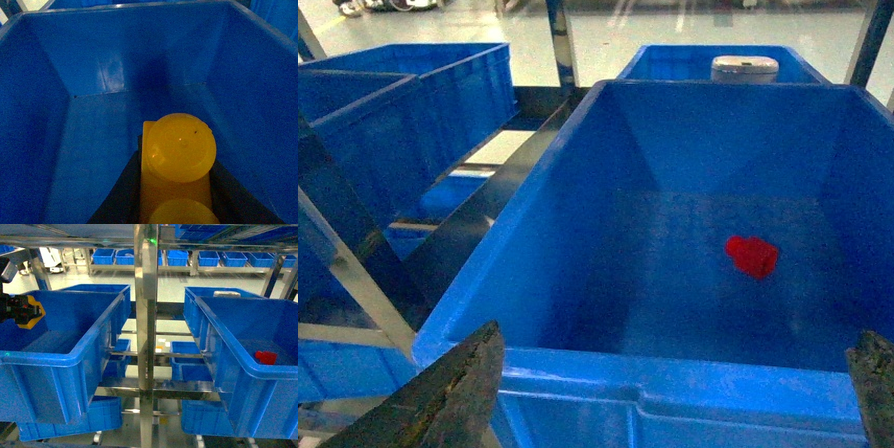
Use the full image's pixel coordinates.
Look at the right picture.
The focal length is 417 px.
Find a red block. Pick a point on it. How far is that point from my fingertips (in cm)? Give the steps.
Where the fingertips would meet: pixel (675, 334), depth ≈ 10.1 cm
Red block: pixel (752, 257), depth ≈ 48.4 cm
Forward = object depth − fingertip depth = 48.4 − 10.1 = 38.3 cm
Right of the fingertips ≈ 12.4 cm
Down from the fingertips ≈ -0.4 cm
Straight-line distance = √(forward² + right² + down²) = √(38.3² + 12.4² + (-0.4)²) = 40.3 cm
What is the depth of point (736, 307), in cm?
46.0
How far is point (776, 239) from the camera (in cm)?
55.7
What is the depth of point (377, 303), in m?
0.402
